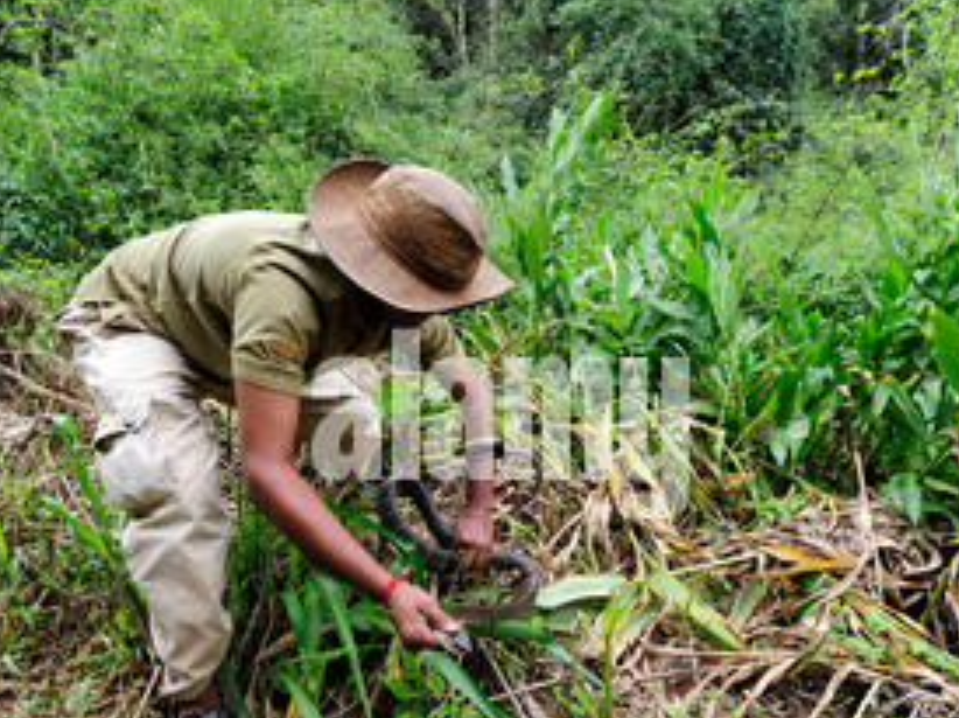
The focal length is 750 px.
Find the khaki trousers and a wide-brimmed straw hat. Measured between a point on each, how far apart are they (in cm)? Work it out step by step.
Khaki trousers: at (190, 474), depth: about 145.5 cm
Wide-brimmed straw hat: at (404, 236), depth: about 137.9 cm
Offset in the image plane: about 61.4 cm
Depth offset = 145.5 - 137.9 = 7.6 cm
Total distance = sqrt(offset in the image plane^2 + depth offset^2) = sqrt(61.4^2 + 7.6^2) = 61.9 cm
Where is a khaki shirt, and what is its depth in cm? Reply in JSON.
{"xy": [246, 299], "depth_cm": 134.7}
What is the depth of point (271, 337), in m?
1.300
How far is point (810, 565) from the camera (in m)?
1.524
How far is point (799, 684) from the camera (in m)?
1.437
